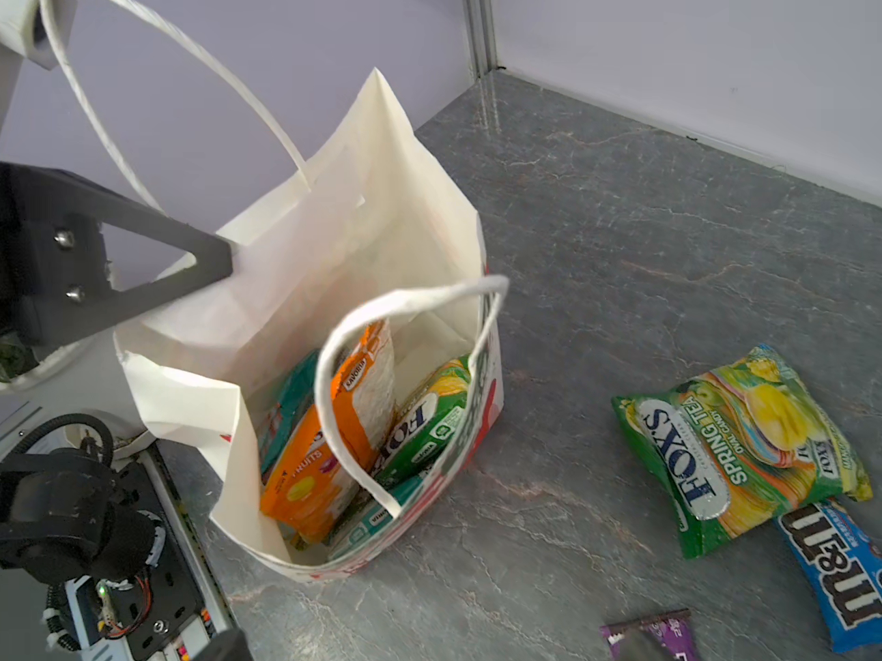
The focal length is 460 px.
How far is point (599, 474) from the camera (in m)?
0.397
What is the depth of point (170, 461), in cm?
52.2
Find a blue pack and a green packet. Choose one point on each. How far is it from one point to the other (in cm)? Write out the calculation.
Blue pack: pixel (876, 609), depth: about 29.4 cm
Green packet: pixel (744, 450), depth: about 33.6 cm
Gap across the image: about 10.7 cm
Depth gap = 33.6 - 29.4 = 4.2 cm
Total distance = sqrt(gap across the image^2 + depth gap^2) = sqrt(10.7^2 + 4.2^2) = 11.5 cm
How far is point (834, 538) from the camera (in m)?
0.310
